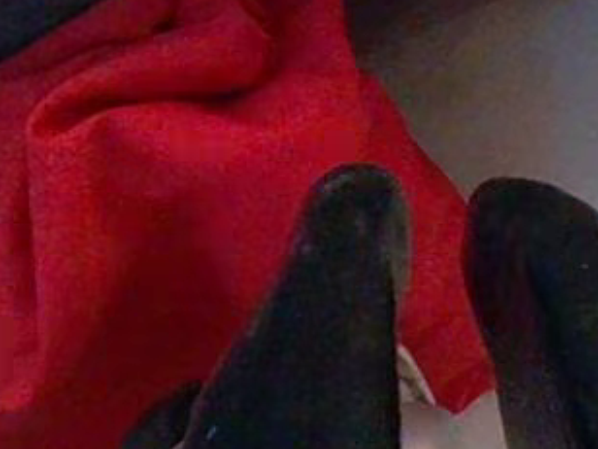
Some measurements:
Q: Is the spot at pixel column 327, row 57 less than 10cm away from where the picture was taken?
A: No
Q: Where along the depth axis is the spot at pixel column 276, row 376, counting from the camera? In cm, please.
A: 6.4cm
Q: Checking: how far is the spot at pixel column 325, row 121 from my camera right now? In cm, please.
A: 18.6cm
